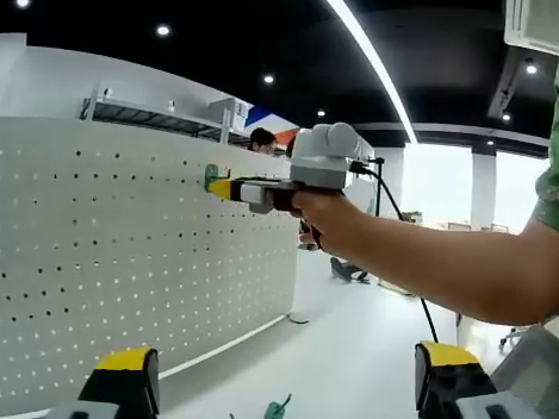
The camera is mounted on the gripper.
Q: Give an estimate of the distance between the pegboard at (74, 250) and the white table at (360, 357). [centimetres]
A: 50.2 centimetres.
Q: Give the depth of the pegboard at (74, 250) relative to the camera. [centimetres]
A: 21.5 centimetres.
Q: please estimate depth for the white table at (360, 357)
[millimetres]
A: 409 millimetres.
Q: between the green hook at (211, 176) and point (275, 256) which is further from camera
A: Point (275, 256).
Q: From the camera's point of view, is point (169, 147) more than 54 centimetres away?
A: No.
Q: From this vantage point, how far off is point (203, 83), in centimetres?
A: 308.1 centimetres.
